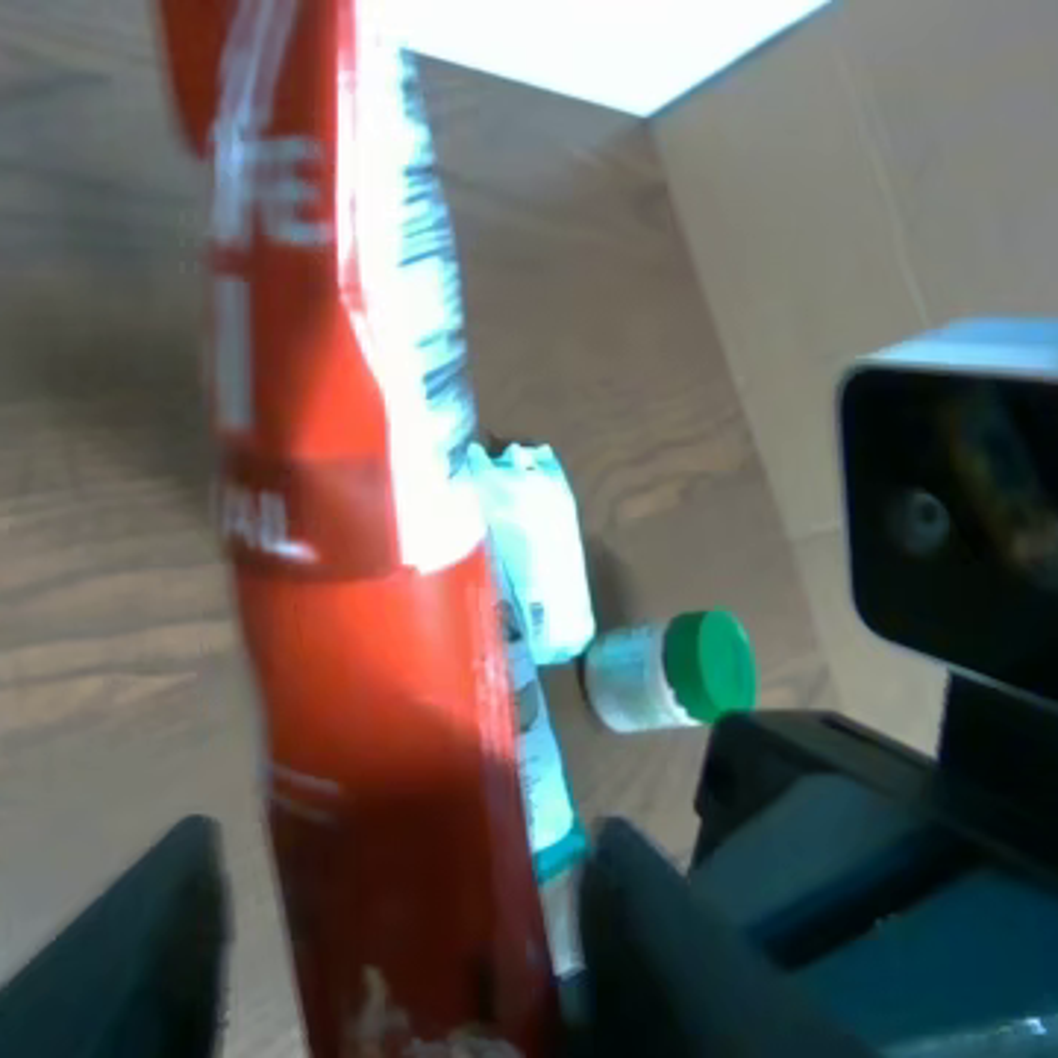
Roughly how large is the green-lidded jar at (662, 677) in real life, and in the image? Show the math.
True size ≈ 10.2 cm
Opposite edges: (588, 697), (753, 654)
Size in the image = √((753 - 588)² + (697 - 654)²) = 171 px
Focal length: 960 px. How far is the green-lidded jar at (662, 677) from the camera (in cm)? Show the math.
Distance = focal length × true size / size in the image = 960 × 10.2 / 171 = 57.3 cm
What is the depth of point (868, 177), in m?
0.787
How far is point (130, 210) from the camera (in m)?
0.445
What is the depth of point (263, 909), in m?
0.404
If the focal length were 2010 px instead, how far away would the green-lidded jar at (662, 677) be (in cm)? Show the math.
Distance = focal length × true size / size in the image = 2010 × 10.2 / 171 = 119.9 cm
